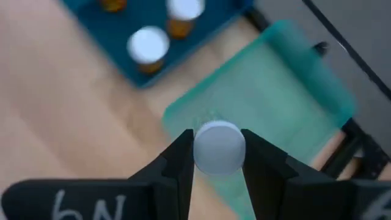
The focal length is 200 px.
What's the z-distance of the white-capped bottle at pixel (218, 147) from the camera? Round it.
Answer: Roughly 4 in.
